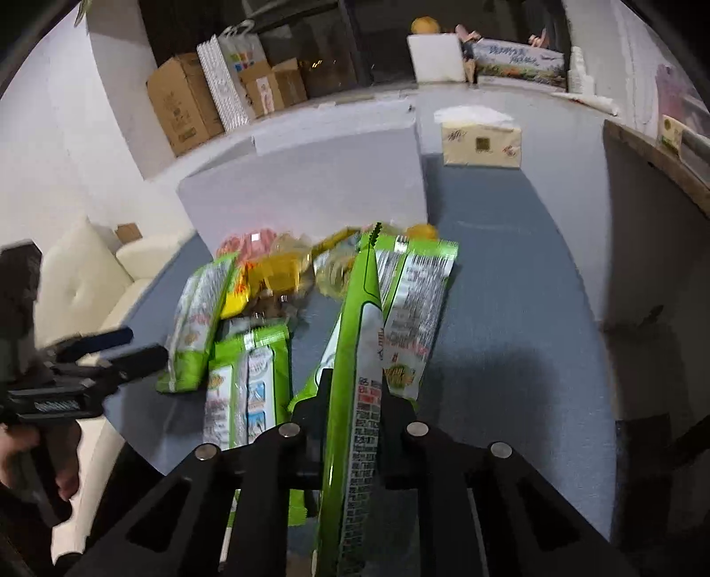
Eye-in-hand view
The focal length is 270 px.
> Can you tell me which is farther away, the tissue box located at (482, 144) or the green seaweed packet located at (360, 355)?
The tissue box
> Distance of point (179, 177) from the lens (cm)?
67.7cm
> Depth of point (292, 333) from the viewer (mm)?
218mm
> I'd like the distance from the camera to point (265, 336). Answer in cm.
20.1cm
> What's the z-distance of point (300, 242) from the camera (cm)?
26.4cm
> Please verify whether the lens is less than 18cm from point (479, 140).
No
